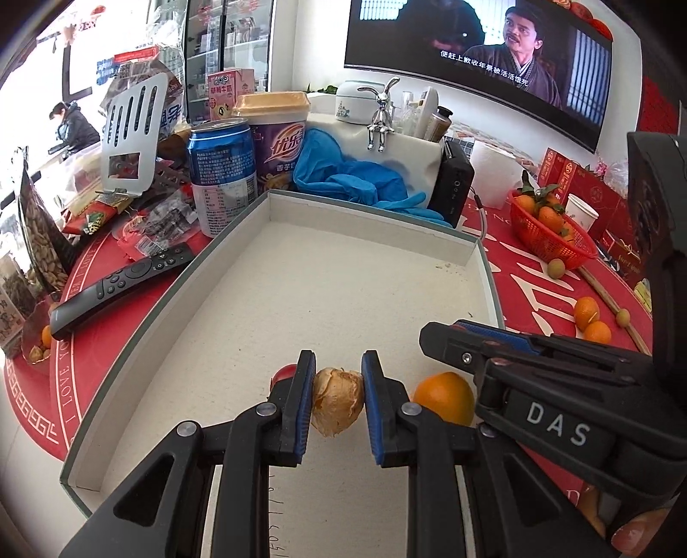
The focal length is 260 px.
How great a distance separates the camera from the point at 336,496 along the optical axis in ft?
0.334

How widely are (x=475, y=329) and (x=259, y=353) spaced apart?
13.0cm

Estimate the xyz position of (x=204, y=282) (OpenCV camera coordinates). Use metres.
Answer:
(-0.097, -0.008, 0.176)

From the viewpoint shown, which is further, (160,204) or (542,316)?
(160,204)

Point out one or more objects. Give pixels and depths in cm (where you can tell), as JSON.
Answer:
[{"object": "blue can", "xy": [221, 172], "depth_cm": 19.2}, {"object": "purple cup", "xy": [277, 137], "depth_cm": 21.9}, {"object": "husked fruit", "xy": [336, 401], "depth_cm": 9.9}, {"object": "orange", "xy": [444, 398], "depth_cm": 11.3}, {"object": "red tomato", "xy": [284, 373]}, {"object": "black remote", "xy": [120, 283], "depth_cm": 16.6}]

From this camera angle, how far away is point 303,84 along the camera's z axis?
1528 millimetres

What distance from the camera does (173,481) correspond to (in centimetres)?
4.4

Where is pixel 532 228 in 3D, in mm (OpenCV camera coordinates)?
(253, -83, 265)

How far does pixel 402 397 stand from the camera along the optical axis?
0.088m

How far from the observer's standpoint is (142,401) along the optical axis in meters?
0.120

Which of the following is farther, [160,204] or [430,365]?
[160,204]

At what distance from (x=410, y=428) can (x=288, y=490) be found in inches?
3.09

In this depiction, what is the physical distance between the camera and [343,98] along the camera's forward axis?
0.742 ft

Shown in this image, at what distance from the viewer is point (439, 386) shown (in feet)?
0.386

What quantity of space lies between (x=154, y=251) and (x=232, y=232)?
3.68 inches

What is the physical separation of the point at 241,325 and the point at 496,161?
0.425 meters

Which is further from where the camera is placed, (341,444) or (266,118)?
(266,118)

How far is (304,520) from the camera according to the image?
0.091 metres
